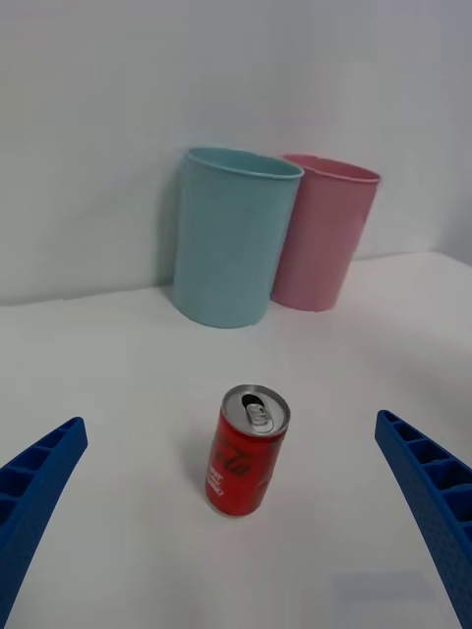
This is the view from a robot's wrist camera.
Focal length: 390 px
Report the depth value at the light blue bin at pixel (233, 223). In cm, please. It's roughly 48.3 centimeters from the lens.
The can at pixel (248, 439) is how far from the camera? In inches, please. Somewhere near 10.7 inches.
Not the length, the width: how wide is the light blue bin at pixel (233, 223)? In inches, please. Roughly 5.6 inches.
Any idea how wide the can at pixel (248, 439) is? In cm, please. 5.0 centimeters wide.
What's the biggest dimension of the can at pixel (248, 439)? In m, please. Probably 0.108 meters.
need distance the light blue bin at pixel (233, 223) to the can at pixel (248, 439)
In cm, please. 29.3 centimeters or so.
